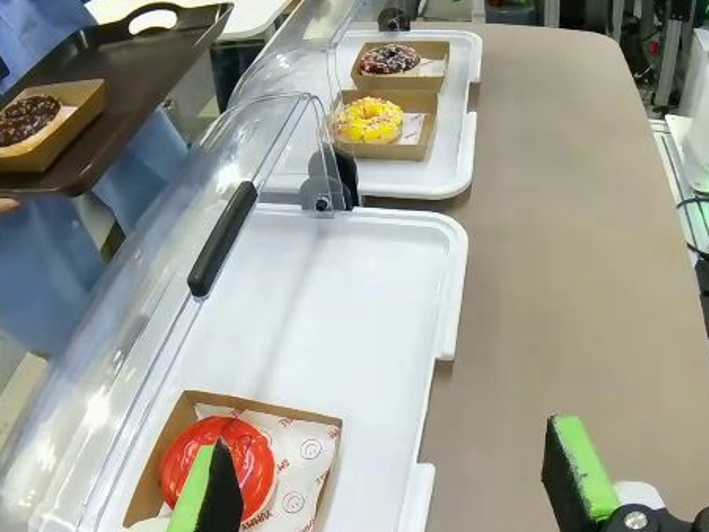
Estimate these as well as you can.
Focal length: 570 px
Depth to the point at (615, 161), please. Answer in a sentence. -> Its depth is about 0.68 metres.
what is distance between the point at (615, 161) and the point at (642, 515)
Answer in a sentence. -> They're about 0.67 metres apart.
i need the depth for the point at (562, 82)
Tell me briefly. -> 0.82 metres from the camera.
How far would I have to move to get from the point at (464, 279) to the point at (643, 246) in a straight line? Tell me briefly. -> Around 0.22 metres.
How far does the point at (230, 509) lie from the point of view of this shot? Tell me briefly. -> About 0.13 metres from the camera.
